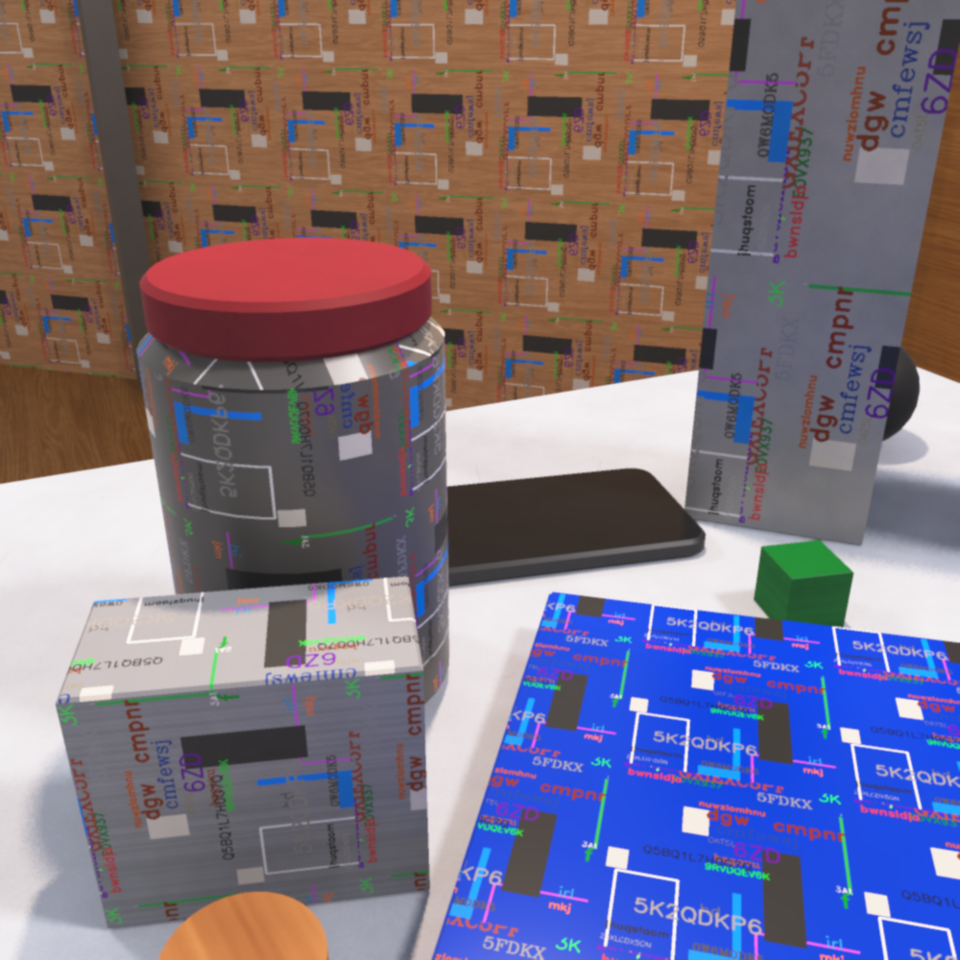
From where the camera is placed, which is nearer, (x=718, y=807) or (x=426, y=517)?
(x=718, y=807)

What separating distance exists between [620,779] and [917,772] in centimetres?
7.8

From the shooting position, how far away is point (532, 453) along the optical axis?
0.48m

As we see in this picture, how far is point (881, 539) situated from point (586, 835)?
228 millimetres

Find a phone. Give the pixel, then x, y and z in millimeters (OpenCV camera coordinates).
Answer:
[564,525], at (35, 19, 397)

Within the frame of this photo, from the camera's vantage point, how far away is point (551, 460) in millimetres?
475

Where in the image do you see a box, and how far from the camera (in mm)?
(250, 746), 215 mm

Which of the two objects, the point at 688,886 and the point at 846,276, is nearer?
the point at 688,886

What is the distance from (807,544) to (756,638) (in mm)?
58

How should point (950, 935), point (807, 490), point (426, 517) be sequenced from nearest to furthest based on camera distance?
1. point (950, 935)
2. point (426, 517)
3. point (807, 490)

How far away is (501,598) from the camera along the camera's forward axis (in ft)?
1.19

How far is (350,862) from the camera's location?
0.23 metres

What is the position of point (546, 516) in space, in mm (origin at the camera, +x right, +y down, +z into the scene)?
(28, 15, 404)

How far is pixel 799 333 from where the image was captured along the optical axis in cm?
37.2

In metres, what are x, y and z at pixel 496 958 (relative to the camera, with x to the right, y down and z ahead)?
(0.004, 0.101, 0.205)

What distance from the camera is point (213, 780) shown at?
21.7 centimetres

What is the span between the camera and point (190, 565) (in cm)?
26.7

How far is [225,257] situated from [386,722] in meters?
0.14

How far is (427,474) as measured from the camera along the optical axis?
0.27 metres
